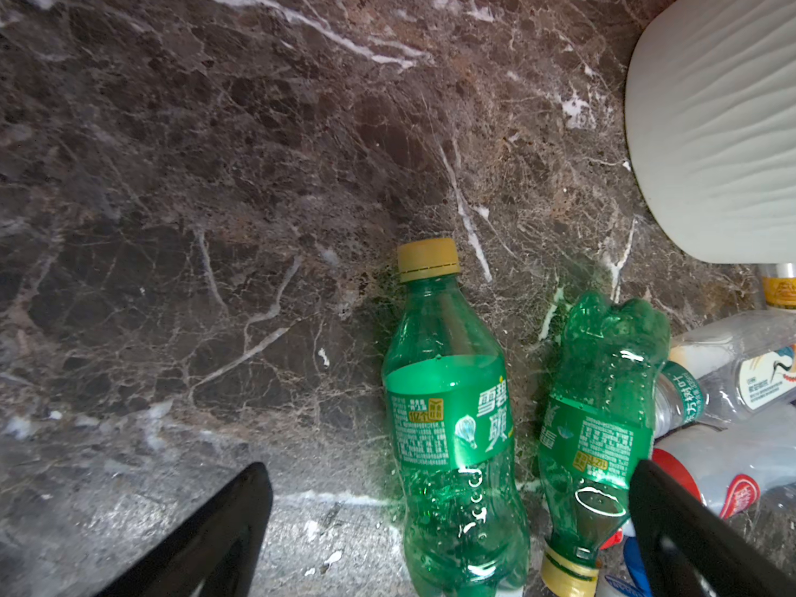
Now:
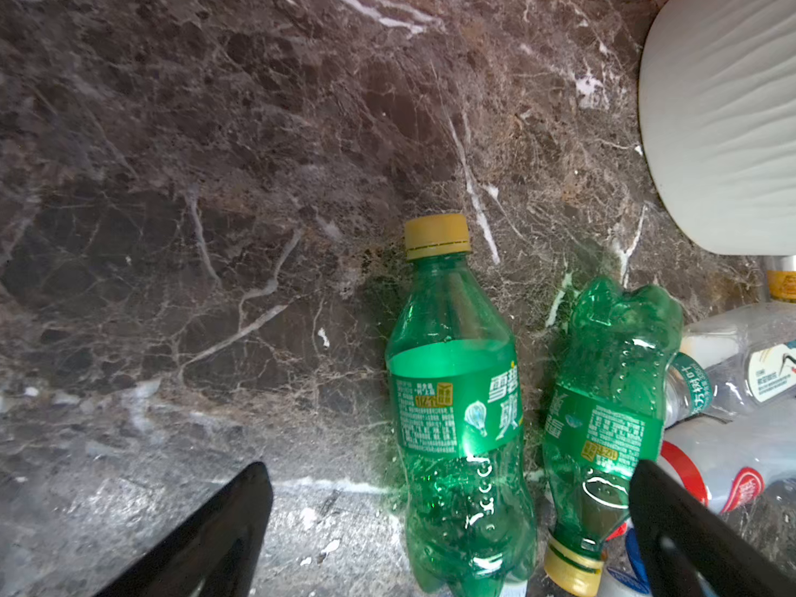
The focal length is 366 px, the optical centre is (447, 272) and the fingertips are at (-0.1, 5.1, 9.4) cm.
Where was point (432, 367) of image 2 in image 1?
[425, 383]
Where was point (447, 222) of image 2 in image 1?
[437, 247]
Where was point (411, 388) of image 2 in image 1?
[404, 404]
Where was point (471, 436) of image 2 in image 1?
[461, 449]
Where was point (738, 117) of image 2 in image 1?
[719, 134]
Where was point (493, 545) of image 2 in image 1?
[487, 553]
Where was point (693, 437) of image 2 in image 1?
[688, 446]
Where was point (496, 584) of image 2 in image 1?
[490, 591]
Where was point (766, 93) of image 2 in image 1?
[745, 111]
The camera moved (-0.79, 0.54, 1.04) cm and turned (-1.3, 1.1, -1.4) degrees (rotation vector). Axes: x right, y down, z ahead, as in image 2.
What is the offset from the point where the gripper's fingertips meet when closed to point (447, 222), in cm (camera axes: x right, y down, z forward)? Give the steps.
Same point in image 1: (437, 247)
Lens distortion: small
With the camera's turn undone = (437, 247) rotated by (1.3, -1.1, 1.4) degrees = (431, 238)
Parallax in x = 431 - 447 = -16 px
Pixels from centre = 431 - 447 = -16 px
Depth = (focal length * move right - pixels from centre * move ahead) / parallax = (366 * (-0.79) - (-16) * 1.04) / (-16) = (-289.14 - (-16.64)) / (-16) = -272.5 / (-16) = 17.0 cm
Right of the camera ~ 0.0 cm
Down from the camera ~ -2.1 cm
Offset = (right, down, depth) - fingertips = (0.0, -2.1, 17.0) - (-0.1, 5.1, 9.4) = (0.1, -7.2, 7.6) cm
Between the fingers? no
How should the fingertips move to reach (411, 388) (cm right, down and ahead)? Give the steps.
Same point in image 1: (404, 404)
Lens distortion: small, but non-square pixels can throw off triangulation
Estimated depth ~ 15.1 cm
Right of the camera ~ -1.5 cm
Down from the camera ~ 4.5 cm
Offset = (right, down, depth) - fingertips = (-1.5, 4.5, 15.1) - (-0.1, 5.1, 9.4) = (-1.4, -0.6, 5.7) cm
Between the fingers? no
